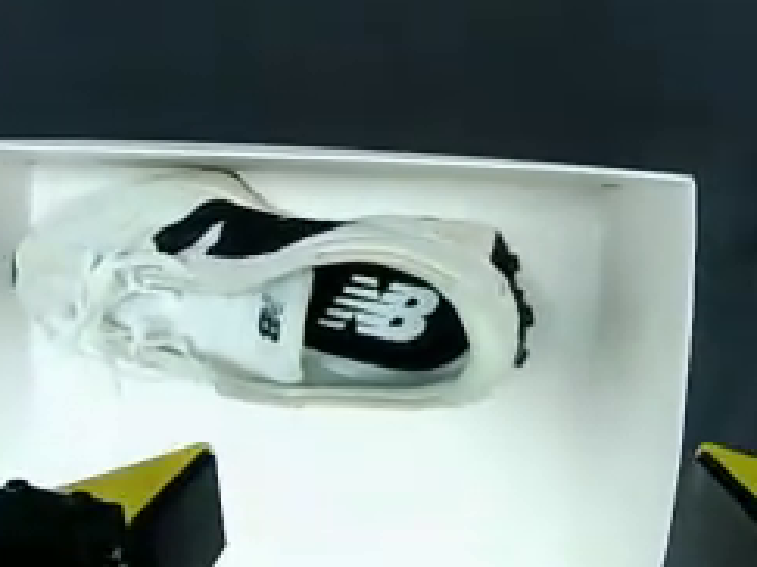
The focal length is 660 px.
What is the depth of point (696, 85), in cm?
36.1
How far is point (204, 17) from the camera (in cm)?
36.8
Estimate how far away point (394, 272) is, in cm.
32.3
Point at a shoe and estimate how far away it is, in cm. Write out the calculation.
Position in the image: (169, 272)
Opposite edges: (252, 397), (289, 217)
Size in the image = √((289 − 252)² + (397 − 217)²) = 184 px
Physical size ≈ 8.7 cm
Depth = focal length × physical size / size in the image = 660 × 8.7 / 184 = 31.2 cm
